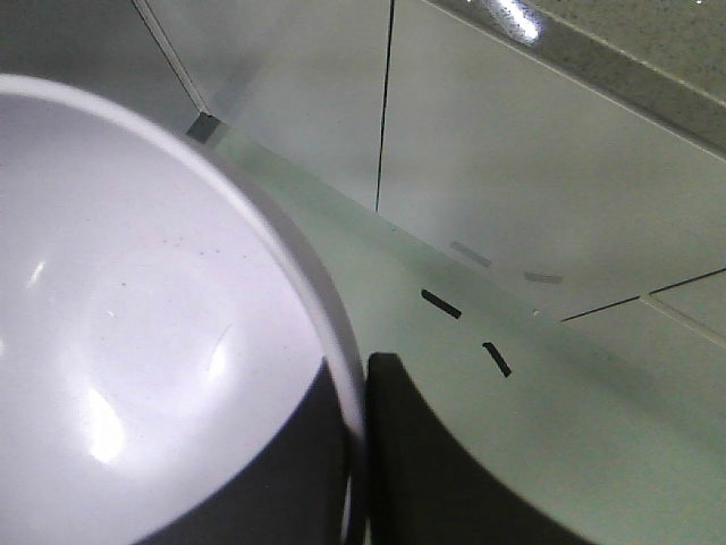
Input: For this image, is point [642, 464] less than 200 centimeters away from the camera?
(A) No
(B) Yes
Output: B
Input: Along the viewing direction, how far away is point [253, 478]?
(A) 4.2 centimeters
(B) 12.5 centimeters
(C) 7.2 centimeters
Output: C
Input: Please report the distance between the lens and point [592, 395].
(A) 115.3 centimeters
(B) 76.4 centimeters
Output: A
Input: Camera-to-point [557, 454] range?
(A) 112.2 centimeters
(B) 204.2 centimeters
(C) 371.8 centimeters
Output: A
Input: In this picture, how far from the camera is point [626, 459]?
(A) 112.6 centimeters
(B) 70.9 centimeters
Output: A
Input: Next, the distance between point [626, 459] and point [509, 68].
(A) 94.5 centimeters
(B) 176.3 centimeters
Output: A
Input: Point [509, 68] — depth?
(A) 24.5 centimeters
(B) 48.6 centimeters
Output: B
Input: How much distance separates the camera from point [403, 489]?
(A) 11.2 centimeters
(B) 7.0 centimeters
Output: B
